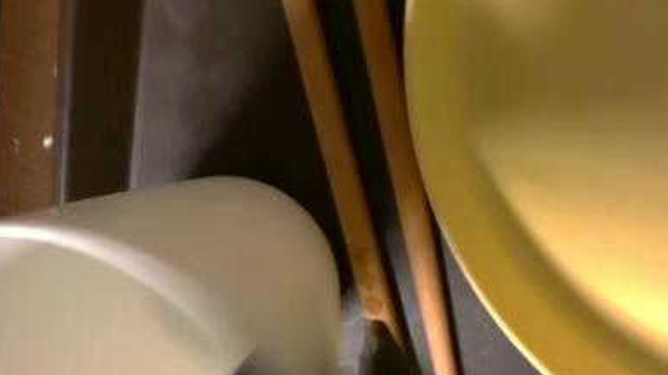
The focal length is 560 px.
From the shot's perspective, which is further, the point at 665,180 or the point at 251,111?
the point at 251,111

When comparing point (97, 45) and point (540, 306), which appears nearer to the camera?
point (540, 306)

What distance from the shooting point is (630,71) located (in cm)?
12.3

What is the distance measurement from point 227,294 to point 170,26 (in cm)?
8.8

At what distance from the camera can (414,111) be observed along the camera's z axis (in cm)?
12.1

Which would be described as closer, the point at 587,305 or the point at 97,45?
the point at 587,305

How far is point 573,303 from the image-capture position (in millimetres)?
134

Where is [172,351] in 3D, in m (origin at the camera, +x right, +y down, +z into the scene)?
(-0.042, 0.042, 0.145)

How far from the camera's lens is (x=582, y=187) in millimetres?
130

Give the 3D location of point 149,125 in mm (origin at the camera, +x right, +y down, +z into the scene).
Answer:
(-53, -18, 159)

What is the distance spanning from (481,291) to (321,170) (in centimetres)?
5.1

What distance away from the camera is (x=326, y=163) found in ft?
0.47

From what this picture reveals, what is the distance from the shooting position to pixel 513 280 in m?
0.13

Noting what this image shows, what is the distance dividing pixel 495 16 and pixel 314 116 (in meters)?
0.05

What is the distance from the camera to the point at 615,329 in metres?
0.13

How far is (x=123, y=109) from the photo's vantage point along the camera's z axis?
0.16 metres

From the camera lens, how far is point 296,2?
134 millimetres

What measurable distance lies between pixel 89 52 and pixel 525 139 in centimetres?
12.1

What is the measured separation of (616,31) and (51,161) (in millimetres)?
161

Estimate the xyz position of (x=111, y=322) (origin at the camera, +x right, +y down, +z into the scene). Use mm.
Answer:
(-54, 33, 136)

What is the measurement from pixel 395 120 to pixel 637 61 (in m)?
0.05
